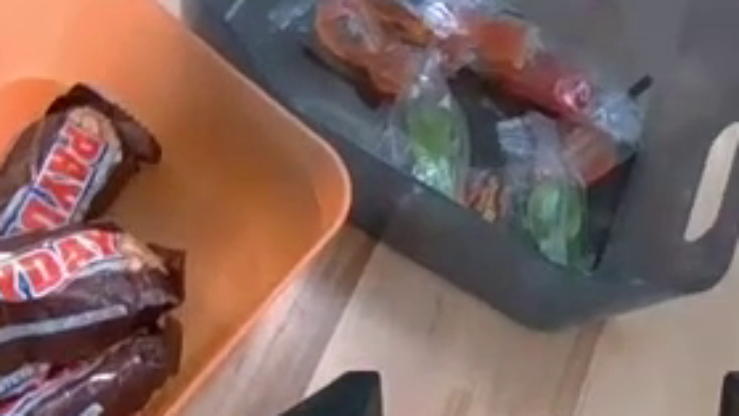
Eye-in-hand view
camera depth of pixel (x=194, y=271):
30.0 cm
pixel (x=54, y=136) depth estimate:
27.2 cm
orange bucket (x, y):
(x=255, y=181)
